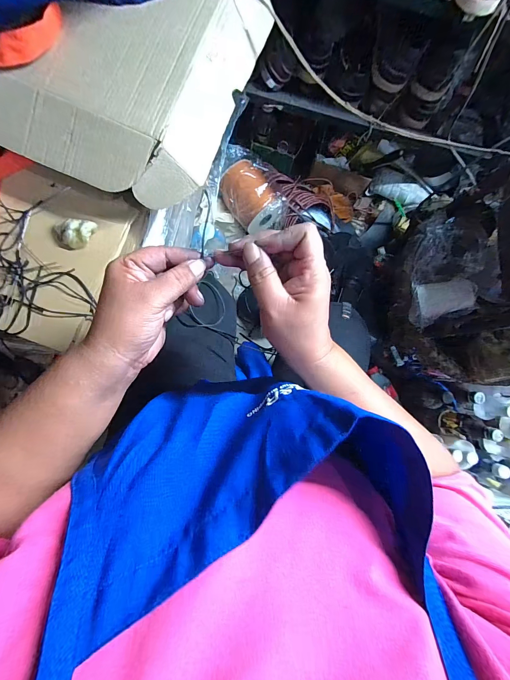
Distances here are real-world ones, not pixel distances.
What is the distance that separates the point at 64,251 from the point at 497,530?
51.5 cm

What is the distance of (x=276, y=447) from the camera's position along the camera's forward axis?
190 mm

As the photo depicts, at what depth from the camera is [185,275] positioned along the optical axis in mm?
241

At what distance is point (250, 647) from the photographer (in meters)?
0.140

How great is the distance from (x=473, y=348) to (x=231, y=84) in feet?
1.965

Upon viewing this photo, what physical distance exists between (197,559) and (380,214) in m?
0.931

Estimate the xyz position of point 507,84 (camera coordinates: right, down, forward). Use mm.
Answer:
(598, -604, 694)

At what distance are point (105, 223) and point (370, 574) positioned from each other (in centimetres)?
44.0

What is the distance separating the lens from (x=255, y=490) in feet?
0.576

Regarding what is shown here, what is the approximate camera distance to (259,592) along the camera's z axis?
0.159 metres

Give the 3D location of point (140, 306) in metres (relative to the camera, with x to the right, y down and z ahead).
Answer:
(-0.088, -0.025, 0.225)

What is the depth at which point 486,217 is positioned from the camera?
20.56 inches

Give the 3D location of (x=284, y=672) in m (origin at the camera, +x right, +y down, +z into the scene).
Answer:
(0.013, 0.153, 0.135)

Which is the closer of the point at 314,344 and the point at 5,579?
the point at 5,579

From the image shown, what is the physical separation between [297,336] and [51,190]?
37.1cm

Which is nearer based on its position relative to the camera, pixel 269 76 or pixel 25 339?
pixel 25 339

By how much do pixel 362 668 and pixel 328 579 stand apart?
0.037 metres

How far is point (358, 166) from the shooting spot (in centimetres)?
84.1

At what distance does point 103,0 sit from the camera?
1.015ft

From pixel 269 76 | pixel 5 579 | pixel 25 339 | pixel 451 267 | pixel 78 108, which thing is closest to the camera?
pixel 5 579

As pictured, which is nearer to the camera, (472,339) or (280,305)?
(280,305)

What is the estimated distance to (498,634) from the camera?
152 millimetres

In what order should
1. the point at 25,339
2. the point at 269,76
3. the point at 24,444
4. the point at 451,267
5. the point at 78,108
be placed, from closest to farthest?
the point at 24,444 < the point at 78,108 < the point at 25,339 < the point at 451,267 < the point at 269,76
